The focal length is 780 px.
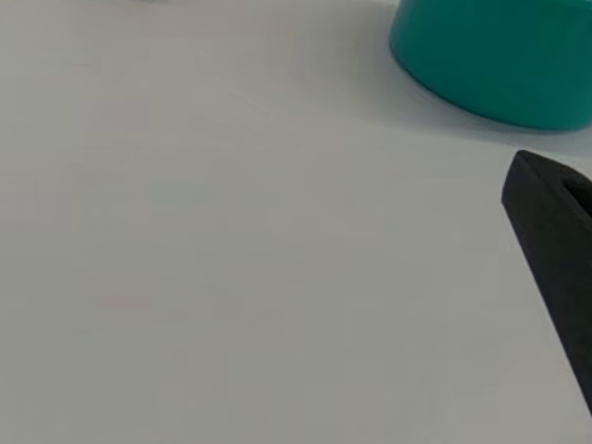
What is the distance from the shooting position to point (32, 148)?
0.276m

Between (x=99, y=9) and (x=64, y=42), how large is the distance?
3.8 cm

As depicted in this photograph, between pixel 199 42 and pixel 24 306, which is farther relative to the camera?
pixel 199 42

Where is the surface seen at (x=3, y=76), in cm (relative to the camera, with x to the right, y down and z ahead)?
(-12.0, -6.0, 30.5)

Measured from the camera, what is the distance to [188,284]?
9.67 inches

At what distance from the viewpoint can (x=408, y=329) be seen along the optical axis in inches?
10.08

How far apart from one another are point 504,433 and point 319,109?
159 mm

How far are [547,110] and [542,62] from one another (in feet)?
0.086

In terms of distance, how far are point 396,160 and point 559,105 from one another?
8.3 centimetres

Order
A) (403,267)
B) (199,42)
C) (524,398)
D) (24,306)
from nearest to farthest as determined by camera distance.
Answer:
(24,306) < (524,398) < (403,267) < (199,42)

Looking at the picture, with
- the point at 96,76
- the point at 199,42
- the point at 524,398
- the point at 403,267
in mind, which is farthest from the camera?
the point at 199,42

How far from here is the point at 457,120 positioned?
0.359 metres

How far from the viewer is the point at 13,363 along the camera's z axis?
0.678ft

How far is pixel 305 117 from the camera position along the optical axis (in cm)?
33.3

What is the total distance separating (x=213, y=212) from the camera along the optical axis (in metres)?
0.275

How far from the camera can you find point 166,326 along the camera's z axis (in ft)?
0.759

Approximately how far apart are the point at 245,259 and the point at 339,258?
0.033 metres

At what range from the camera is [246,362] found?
229mm

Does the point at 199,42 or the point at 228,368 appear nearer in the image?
the point at 228,368

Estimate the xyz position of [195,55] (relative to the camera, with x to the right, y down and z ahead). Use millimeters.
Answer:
(-46, -75, 350)

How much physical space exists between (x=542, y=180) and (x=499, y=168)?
0.228 m

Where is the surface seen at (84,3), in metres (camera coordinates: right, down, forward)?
(-0.102, -0.106, 0.364)

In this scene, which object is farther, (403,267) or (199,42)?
(199,42)
